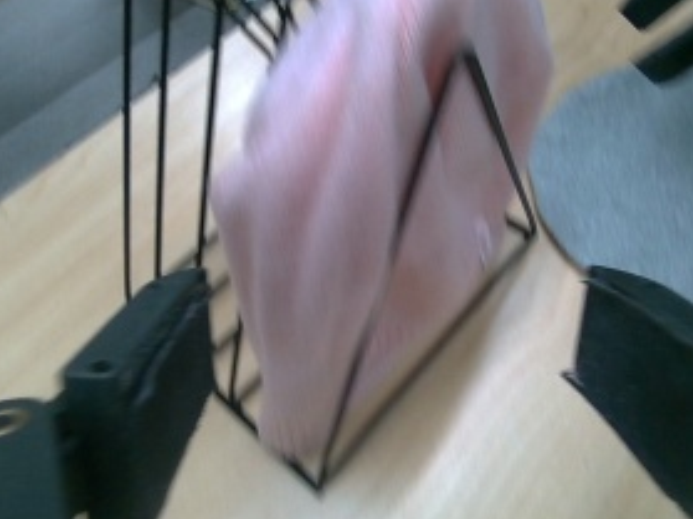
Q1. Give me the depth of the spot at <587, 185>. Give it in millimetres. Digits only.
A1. 335

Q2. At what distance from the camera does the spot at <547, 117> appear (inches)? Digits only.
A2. 14.5

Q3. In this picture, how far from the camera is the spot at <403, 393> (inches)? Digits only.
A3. 10.8

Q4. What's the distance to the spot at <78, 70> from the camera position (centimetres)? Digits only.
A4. 150.2

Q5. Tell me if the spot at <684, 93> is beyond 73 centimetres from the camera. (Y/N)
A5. N.

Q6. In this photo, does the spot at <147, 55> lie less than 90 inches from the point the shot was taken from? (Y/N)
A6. Y.

